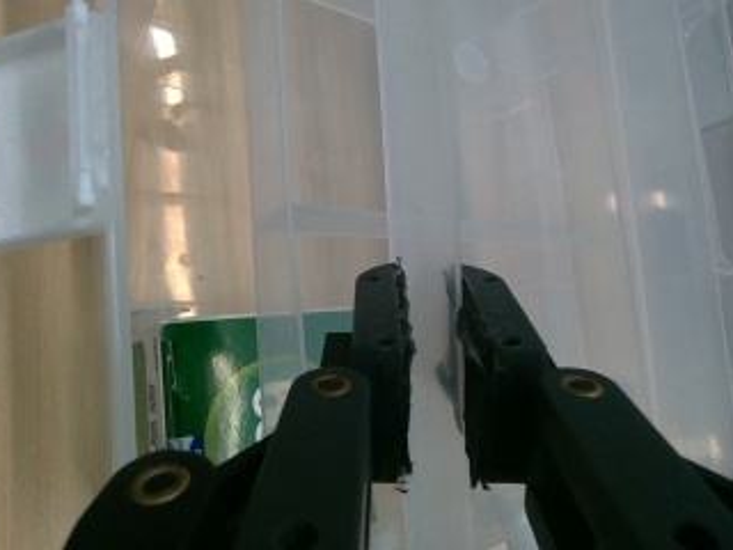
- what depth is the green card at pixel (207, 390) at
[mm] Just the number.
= 171
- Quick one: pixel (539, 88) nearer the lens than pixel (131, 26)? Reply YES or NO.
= YES
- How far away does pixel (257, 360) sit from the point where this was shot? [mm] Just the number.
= 182
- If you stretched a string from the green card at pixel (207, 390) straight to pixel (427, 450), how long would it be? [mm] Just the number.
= 103
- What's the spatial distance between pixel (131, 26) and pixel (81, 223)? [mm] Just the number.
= 160
